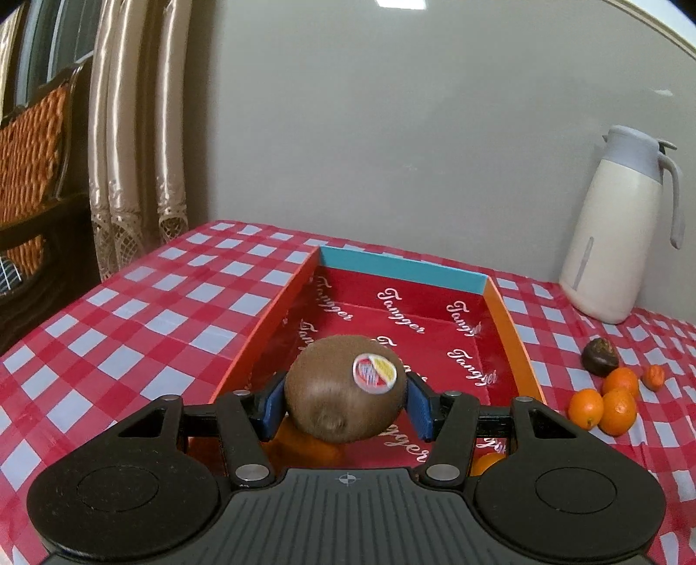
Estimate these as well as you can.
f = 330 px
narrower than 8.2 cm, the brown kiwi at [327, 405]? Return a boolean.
true
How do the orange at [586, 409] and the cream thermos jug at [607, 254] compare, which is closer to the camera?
Looks like the orange.
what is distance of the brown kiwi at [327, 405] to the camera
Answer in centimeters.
Approximately 11.2 cm.
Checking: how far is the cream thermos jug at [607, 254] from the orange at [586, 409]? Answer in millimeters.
About 234 mm.
